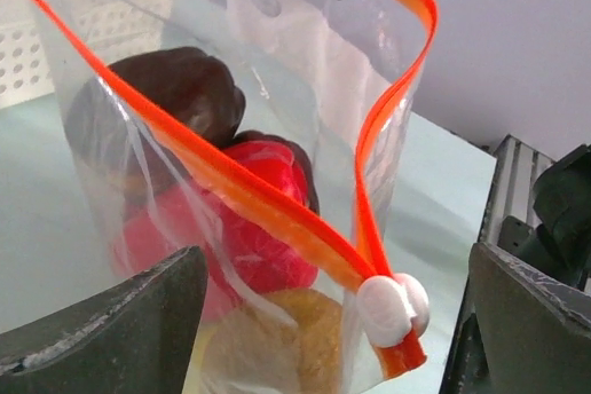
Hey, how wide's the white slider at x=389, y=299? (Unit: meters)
about 0.016 m

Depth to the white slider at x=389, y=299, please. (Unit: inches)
about 4.3 in

